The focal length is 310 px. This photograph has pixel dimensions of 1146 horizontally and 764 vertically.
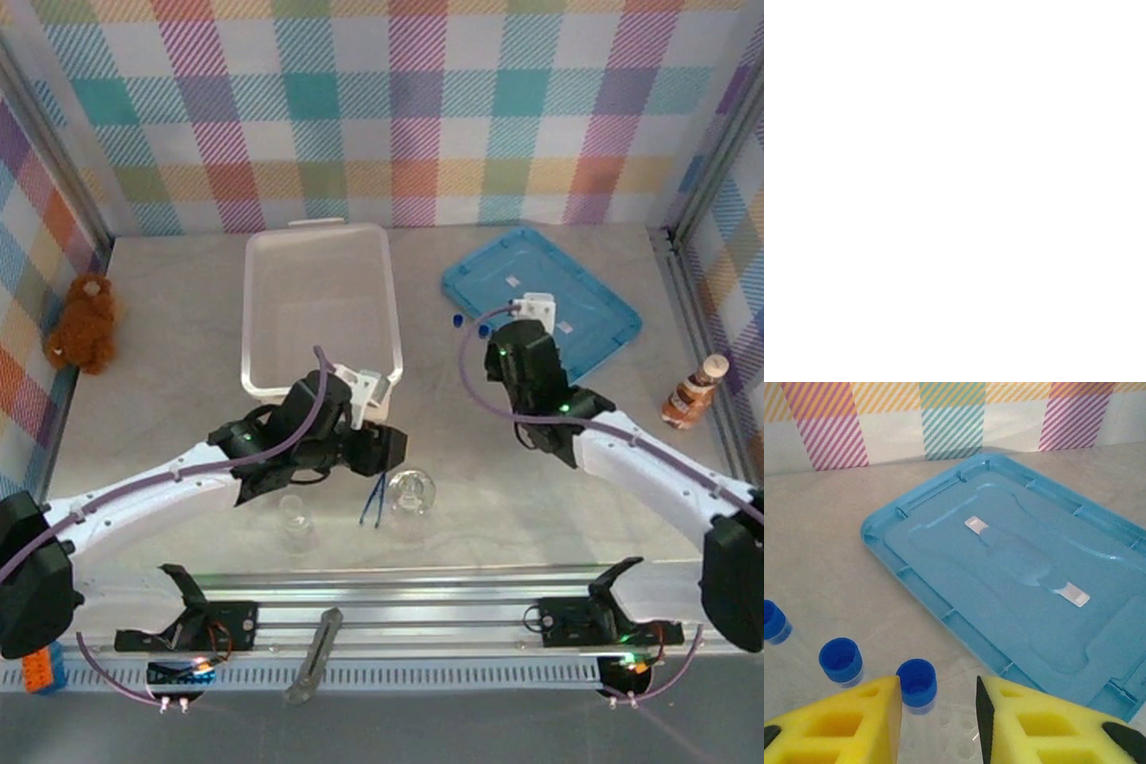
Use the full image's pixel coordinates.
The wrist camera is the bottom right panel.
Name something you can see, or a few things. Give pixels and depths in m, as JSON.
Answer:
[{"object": "counter", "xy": [804, 525], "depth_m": 0.397}, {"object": "blue lid", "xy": [1026, 589], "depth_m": 0.329}]

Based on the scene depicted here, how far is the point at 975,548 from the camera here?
365mm

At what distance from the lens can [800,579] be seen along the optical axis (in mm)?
344

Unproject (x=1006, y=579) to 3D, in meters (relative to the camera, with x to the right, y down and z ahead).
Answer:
(0.054, 0.007, 0.337)

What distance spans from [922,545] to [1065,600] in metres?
0.17

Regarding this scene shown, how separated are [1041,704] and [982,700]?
0.058ft

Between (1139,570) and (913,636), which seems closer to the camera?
(913,636)

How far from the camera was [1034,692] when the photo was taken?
0.259 ft

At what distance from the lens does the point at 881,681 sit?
84 millimetres

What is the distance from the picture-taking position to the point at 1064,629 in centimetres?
30.2

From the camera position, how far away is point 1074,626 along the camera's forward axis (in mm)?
303

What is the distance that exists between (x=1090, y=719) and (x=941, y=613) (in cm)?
25.2

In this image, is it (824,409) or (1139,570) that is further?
(824,409)

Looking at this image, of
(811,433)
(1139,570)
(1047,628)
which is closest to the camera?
(1047,628)

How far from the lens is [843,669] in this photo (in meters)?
0.12

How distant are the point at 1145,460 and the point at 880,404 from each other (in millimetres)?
389

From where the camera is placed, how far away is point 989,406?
1.417ft

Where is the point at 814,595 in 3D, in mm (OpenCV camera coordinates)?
(-153, 24, 331)
